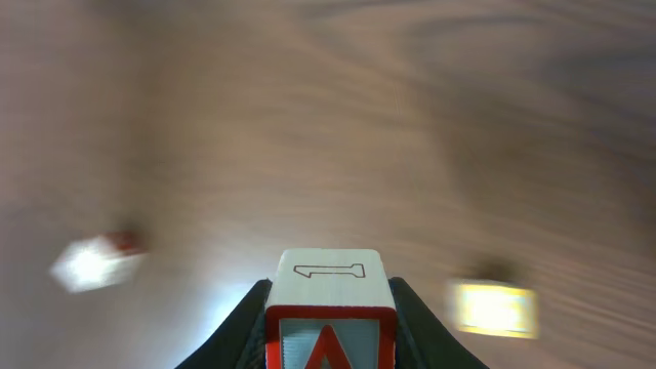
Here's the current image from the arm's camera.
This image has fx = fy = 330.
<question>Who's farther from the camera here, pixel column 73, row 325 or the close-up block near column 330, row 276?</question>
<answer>pixel column 73, row 325</answer>
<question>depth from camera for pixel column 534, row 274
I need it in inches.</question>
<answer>9.3 in</answer>
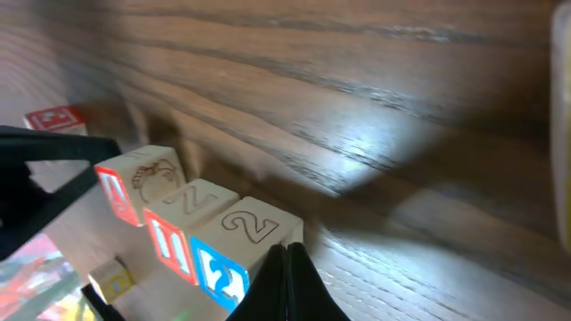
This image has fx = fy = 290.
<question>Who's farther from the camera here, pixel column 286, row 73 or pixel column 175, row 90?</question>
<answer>pixel column 175, row 90</answer>
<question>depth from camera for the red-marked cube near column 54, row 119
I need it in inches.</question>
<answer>8.3 in</answer>
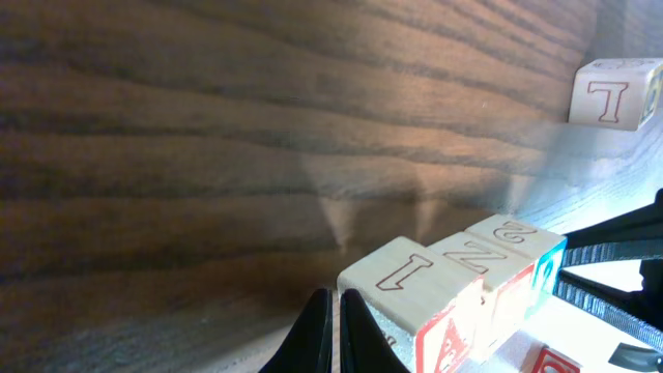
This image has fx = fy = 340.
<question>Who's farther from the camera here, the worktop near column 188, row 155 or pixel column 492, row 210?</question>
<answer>pixel column 492, row 210</answer>
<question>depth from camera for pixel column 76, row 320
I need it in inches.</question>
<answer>2.4 in</answer>
